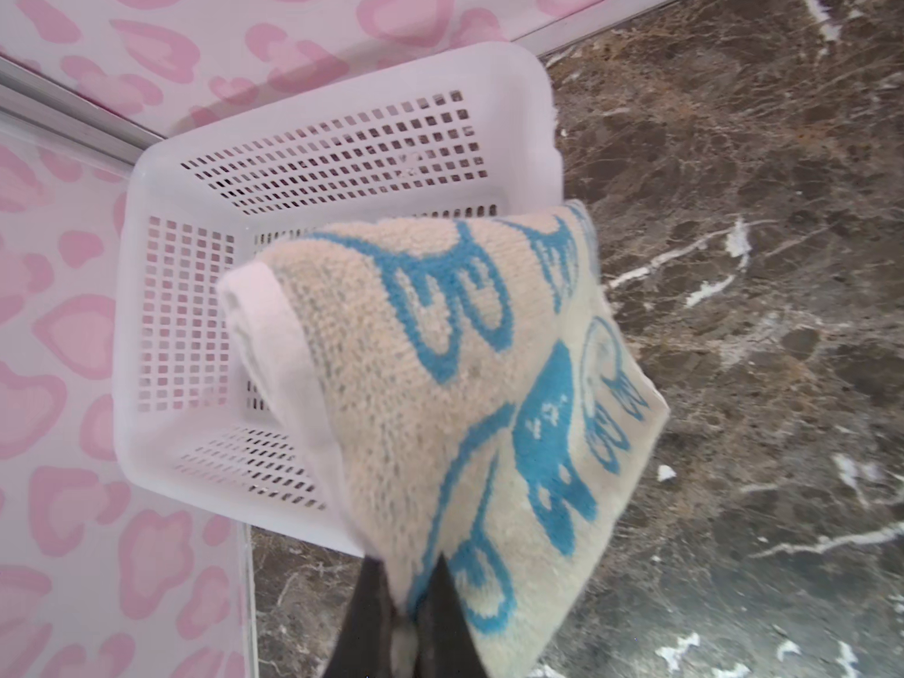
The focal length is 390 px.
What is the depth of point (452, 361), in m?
0.08
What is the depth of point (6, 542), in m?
0.29
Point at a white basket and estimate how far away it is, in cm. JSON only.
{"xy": [425, 136], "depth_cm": 27.0}
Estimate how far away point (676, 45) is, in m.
0.26
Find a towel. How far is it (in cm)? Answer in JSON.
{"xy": [390, 350], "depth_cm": 7.2}
